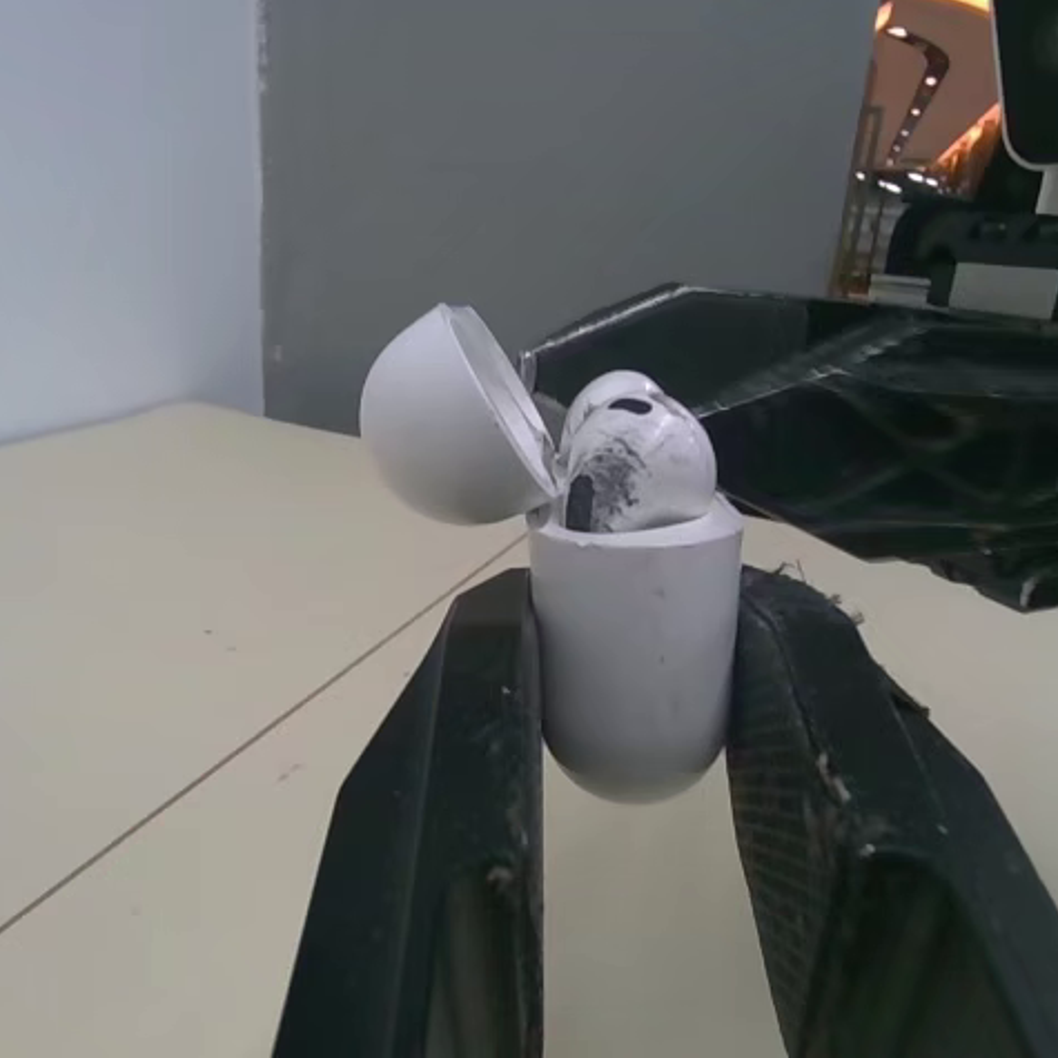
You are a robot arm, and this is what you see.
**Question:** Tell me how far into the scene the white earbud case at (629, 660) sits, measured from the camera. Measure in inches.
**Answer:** About 3.0 inches.

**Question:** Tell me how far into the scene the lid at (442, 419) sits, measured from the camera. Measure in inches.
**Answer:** About 3.0 inches.

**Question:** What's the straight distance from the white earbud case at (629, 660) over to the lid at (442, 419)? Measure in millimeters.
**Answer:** About 27 millimeters.

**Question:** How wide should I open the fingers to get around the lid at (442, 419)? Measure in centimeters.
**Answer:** About 1.6 centimeters.

